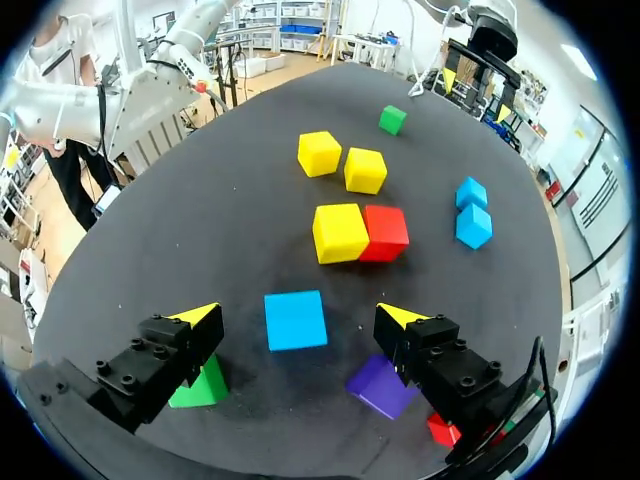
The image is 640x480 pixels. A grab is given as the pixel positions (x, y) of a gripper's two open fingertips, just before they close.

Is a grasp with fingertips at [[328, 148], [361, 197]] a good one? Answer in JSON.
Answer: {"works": false, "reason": "blocked"}

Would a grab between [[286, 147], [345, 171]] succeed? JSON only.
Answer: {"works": false, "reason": "blocked"}

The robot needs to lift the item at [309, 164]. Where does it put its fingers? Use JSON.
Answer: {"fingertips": [[291, 164], [342, 155]]}

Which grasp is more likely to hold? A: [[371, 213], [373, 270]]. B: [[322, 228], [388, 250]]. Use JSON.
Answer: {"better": "A", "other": "too_narrow"}

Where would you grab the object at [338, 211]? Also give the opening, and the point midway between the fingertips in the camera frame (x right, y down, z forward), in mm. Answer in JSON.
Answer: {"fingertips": [[343, 200], [361, 287]], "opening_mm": 73, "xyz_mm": [33, 4, 150]}

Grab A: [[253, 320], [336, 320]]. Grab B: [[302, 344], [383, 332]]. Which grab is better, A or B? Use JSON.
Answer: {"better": "A", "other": "finger_hits_object"}

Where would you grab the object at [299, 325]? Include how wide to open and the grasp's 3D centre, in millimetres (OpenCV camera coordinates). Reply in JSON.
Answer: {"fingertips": [[252, 327], [337, 321]], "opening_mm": 51, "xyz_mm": [-7, 55, 117]}

